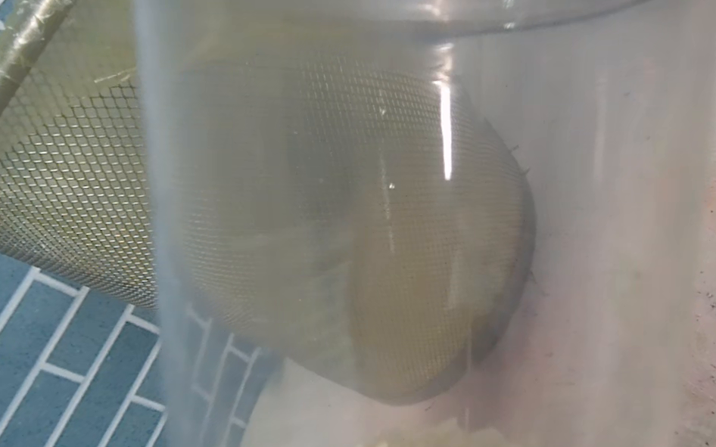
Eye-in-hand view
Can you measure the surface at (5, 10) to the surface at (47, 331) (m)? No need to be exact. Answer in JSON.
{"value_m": 0.26}
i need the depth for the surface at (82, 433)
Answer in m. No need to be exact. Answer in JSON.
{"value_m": 0.50}
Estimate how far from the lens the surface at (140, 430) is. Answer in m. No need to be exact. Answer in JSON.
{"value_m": 0.53}
